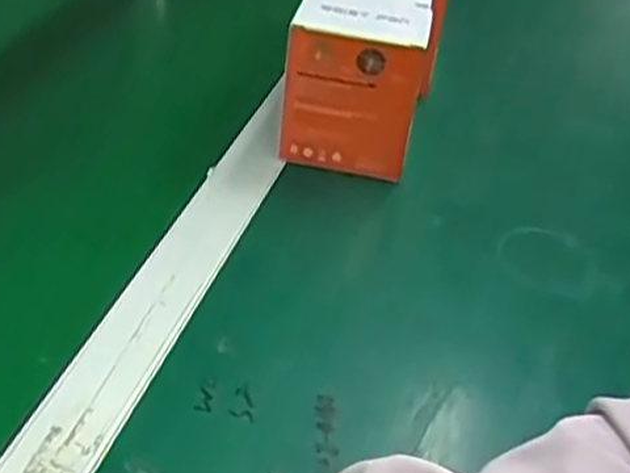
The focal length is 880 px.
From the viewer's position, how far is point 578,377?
18.80 inches

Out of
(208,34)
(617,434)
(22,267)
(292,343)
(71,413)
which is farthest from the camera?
(22,267)

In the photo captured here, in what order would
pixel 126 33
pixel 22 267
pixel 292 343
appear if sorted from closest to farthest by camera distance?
pixel 292 343 → pixel 22 267 → pixel 126 33

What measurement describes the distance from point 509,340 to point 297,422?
137 mm

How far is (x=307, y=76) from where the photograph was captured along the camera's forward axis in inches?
22.28

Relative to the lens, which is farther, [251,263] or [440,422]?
[251,263]

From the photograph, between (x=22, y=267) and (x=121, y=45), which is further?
(x=121, y=45)

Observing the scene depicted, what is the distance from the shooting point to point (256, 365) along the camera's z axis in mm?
455

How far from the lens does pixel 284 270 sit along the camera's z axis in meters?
0.53

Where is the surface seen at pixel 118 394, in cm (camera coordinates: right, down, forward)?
(-9.6, 7.7, 43.2)

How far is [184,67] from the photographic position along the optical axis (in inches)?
42.19

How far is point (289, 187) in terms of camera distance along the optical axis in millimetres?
594

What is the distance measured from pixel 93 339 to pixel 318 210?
0.18m

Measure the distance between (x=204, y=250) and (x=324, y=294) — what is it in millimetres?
78

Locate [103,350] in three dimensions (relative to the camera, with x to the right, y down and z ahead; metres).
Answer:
(-0.108, 0.058, 0.449)

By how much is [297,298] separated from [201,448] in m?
0.12

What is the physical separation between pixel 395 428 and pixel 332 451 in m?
0.04

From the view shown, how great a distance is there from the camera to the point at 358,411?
44.1 cm

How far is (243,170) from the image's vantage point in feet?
1.93

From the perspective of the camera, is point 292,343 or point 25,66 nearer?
point 292,343

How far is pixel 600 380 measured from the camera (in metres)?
0.48

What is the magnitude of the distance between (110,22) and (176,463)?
134.2 centimetres

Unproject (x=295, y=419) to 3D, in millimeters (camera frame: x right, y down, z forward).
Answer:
(-9, 89, 429)
